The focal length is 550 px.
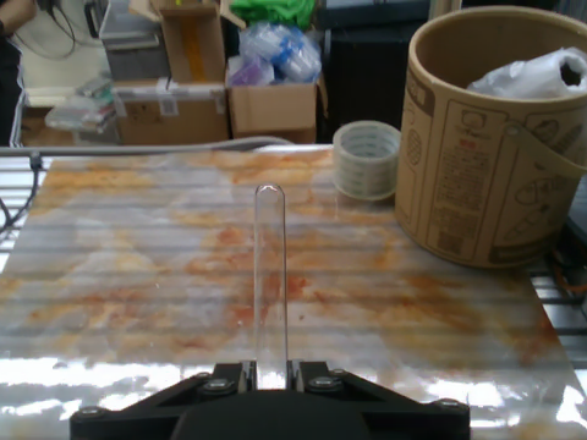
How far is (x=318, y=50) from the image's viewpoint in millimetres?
2086

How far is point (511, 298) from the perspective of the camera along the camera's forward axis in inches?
23.96

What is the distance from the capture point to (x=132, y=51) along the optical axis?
204.1cm

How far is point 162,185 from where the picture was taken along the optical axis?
76.5 cm

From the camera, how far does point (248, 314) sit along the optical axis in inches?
23.45

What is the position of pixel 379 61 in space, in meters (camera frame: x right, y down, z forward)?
(0.320, -0.589, 2.061)

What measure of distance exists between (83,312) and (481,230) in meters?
0.44

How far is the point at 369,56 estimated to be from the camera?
205.2 centimetres

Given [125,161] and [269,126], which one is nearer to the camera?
[125,161]

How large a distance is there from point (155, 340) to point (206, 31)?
164.7cm

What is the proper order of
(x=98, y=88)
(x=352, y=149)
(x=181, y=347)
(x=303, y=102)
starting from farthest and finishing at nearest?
(x=98, y=88) > (x=303, y=102) > (x=352, y=149) > (x=181, y=347)

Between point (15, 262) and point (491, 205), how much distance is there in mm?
547

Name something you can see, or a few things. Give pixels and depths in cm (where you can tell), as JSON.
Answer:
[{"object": "test tube", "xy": [268, 281]}, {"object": "big cardboard bucket", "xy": [499, 135], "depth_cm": 51.5}]

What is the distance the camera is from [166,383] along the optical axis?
535 millimetres

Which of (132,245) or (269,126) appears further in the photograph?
(269,126)

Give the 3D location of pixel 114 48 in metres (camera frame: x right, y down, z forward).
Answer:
(-0.657, -0.630, 2.017)

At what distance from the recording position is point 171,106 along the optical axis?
205.8 cm

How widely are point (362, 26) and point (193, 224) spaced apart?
165.6cm
